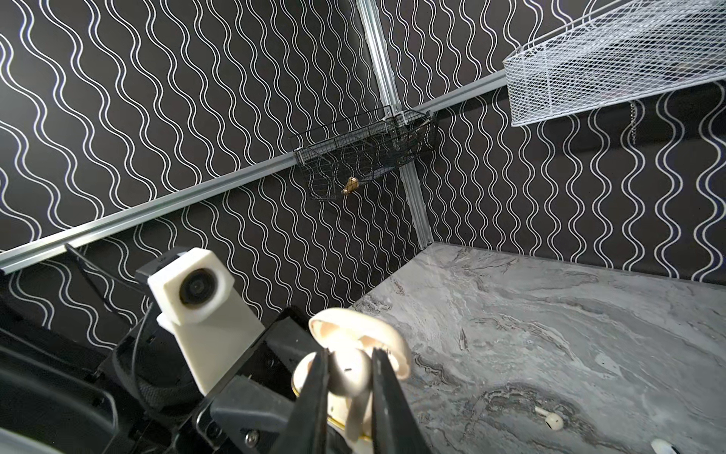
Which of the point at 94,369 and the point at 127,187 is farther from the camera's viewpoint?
the point at 127,187

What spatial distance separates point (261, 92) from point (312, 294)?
485mm

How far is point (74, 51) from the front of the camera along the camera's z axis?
0.414 m

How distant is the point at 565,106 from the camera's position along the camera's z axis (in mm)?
379

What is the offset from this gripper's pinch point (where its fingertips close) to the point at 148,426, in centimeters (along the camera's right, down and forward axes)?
(-16.6, 10.9, 11.4)

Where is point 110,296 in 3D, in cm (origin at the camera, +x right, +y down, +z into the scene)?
(-43.5, 13.0, 46.1)

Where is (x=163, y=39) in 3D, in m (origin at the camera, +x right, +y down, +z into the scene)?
(-0.352, -0.321, 0.477)

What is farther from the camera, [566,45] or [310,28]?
[310,28]

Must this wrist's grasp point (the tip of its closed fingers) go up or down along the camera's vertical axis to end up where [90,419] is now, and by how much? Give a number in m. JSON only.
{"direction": "down", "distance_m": 0.097}

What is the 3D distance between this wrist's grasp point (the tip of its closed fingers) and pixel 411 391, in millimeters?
387

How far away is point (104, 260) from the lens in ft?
1.485

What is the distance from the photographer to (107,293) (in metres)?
0.458

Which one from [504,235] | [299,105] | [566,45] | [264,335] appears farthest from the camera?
[504,235]

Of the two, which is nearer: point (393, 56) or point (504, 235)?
point (504, 235)

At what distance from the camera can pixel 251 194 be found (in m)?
0.585

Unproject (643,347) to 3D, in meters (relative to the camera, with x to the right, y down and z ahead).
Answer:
(0.408, 0.164, 0.351)

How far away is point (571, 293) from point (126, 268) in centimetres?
82.9

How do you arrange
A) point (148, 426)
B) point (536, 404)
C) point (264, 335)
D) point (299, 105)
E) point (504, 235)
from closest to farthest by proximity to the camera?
point (264, 335) < point (148, 426) < point (536, 404) < point (299, 105) < point (504, 235)

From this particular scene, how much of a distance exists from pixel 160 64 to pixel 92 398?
0.517 meters

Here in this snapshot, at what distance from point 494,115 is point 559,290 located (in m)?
0.380

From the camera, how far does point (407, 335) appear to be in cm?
51.6

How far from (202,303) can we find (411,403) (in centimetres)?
37.2

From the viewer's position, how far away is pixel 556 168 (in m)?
0.539

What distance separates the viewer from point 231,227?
56.7 centimetres

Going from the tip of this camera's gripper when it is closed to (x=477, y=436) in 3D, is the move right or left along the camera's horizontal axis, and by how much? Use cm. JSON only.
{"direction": "right", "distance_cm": 16.3}

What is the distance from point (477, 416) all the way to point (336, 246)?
47.2 cm

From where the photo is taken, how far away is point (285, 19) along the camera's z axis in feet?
1.984
